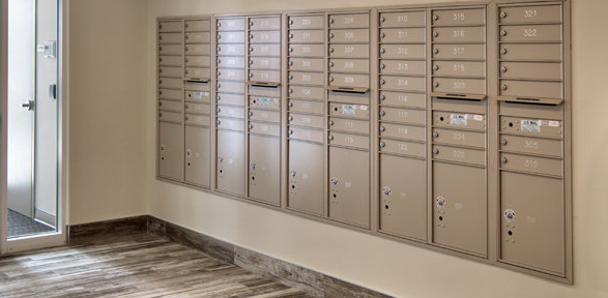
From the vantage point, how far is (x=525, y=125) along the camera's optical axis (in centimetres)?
411

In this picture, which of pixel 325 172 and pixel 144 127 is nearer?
pixel 325 172

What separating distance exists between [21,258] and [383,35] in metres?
3.06

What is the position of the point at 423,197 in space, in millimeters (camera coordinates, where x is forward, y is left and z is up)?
(4608, -624, -257)

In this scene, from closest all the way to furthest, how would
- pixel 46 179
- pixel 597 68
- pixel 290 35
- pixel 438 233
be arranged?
pixel 597 68 < pixel 438 233 < pixel 290 35 < pixel 46 179

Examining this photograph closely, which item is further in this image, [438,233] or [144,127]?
[144,127]

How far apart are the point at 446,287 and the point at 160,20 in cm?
319

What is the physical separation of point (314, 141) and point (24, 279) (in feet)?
6.88

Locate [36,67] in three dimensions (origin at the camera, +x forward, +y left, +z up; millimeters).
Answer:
(6503, 2128, 652)

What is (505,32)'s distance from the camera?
13.6 feet

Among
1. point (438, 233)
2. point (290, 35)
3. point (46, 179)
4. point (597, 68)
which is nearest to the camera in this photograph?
point (597, 68)

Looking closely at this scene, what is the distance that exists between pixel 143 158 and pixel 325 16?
2.33 m

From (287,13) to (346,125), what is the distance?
0.87m

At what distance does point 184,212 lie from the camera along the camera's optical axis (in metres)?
6.39

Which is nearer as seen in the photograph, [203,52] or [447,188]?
[447,188]

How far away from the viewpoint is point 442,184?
4.51 meters

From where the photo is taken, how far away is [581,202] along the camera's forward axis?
3.95m

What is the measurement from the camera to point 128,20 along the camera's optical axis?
21.4ft

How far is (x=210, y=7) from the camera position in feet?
19.7

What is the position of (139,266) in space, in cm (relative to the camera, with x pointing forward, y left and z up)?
(577, 115, -82)

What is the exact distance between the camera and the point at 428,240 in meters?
4.61

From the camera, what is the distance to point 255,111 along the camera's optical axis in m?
5.69

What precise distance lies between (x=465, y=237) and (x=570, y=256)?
0.58m
